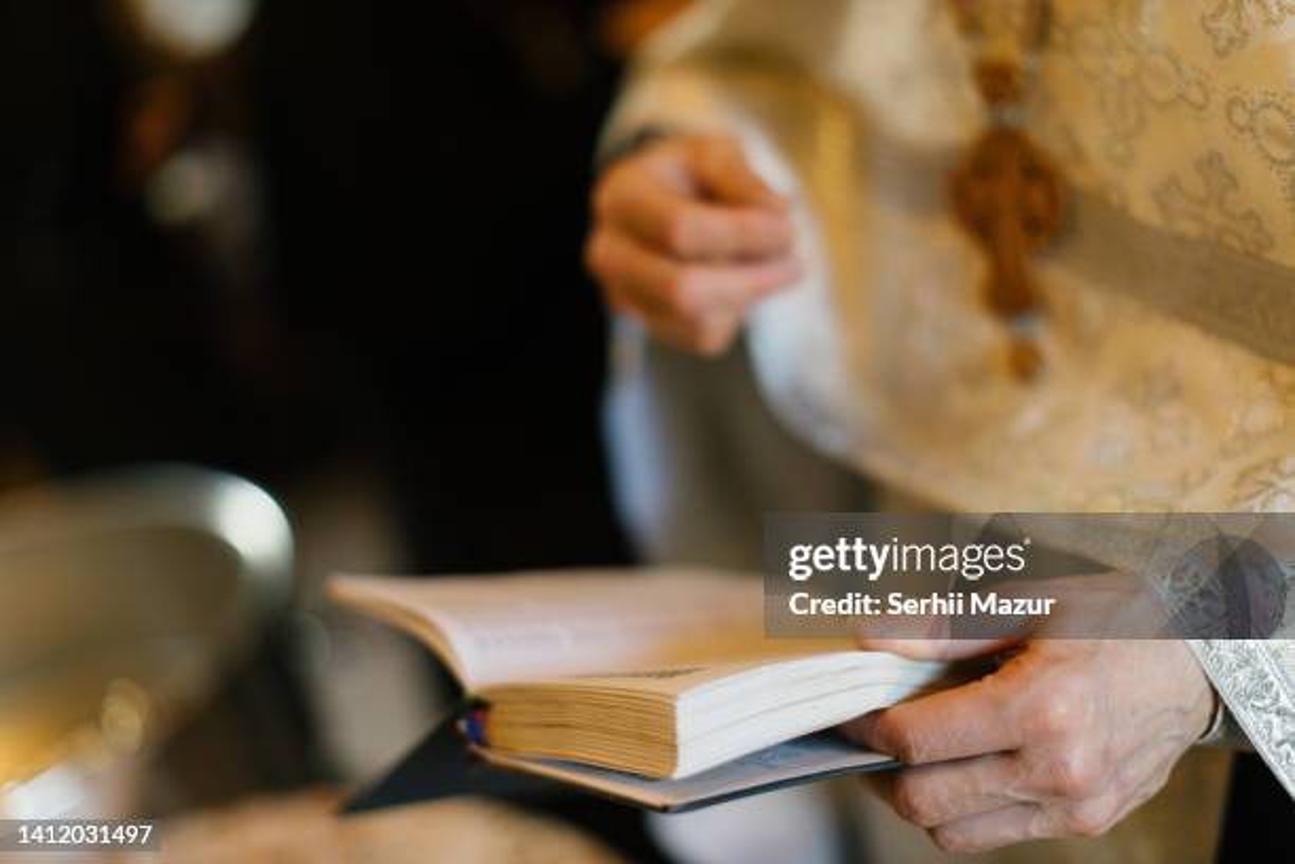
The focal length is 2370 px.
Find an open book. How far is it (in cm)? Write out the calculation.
Location: (640, 676)
Opposite edges: (335, 596), (936, 685)
Span in pixels = √((936 − 335)² + (685 − 596)²) = 608 px
Real span ≈ 18.5 cm
Depth = focal length × real span ÷ span in pixels = 2370 × 18.5 ÷ 608 = 72.1 cm
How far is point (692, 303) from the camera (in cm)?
85.9
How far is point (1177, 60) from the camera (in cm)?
73.3
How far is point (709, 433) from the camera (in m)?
1.05
